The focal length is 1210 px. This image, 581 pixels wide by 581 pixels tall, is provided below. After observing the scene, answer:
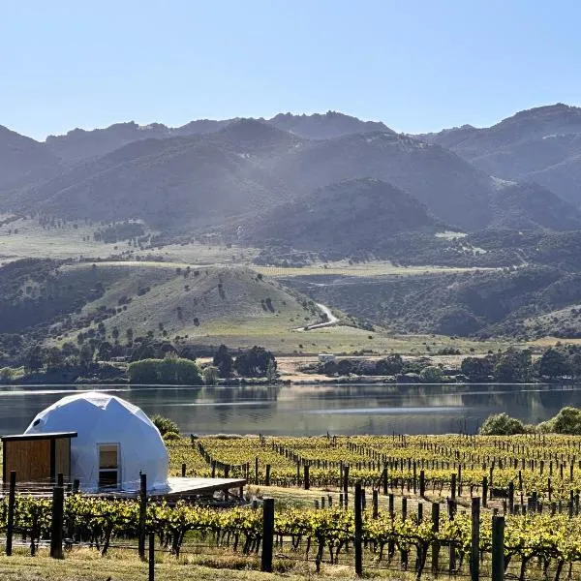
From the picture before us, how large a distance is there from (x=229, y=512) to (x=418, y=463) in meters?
40.6

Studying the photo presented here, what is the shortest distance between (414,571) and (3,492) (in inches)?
631

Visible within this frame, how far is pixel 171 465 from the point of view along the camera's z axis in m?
67.8

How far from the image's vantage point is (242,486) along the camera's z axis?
46750mm

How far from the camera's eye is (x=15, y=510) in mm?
31281

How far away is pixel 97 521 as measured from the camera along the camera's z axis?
100 feet

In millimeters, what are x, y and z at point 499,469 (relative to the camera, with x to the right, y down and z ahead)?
(11252, 9633, 65188)

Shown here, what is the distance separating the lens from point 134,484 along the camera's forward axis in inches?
1737

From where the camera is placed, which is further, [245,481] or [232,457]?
[232,457]

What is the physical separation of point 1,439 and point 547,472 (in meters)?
31.3

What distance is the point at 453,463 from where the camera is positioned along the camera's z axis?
234ft

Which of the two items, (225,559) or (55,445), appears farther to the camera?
(55,445)

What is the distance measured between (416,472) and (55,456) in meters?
25.9

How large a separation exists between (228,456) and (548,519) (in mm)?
44713

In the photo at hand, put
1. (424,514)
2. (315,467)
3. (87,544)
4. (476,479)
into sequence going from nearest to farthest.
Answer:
(87,544)
(424,514)
(476,479)
(315,467)

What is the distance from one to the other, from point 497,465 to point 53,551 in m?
49.0

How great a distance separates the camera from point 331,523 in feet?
96.7

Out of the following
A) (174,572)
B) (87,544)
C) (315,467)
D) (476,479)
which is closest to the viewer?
(174,572)

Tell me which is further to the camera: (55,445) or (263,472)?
(263,472)

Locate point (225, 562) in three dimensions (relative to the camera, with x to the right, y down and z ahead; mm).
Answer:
(-1428, 5933, 26406)

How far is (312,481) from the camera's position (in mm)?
58531

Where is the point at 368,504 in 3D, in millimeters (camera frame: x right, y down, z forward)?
(2898, 7937, 44938)

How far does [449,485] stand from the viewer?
189 feet
